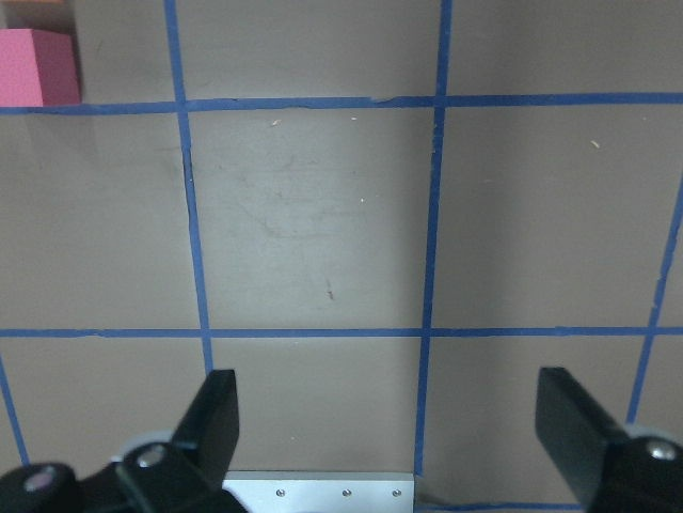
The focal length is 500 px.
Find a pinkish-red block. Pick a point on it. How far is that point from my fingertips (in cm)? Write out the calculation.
Where the fingertips would meet: at (386, 376), depth ≈ 15.9 cm
Pinkish-red block: at (38, 67), depth ≈ 40.1 cm
Forward = object depth − fingertip depth = 40.1 − 15.9 = 24.2 cm
Right of the fingertips ≈ -26.3 cm
Down from the fingertips ≈ -18.9 cm
Distance = √(forward² + right² + down²) = √(24.2² + (-26.3)² + (-18.9)²) = 40.4 cm
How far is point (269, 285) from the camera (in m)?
0.522
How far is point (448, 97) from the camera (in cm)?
45.5
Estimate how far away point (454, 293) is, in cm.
52.1
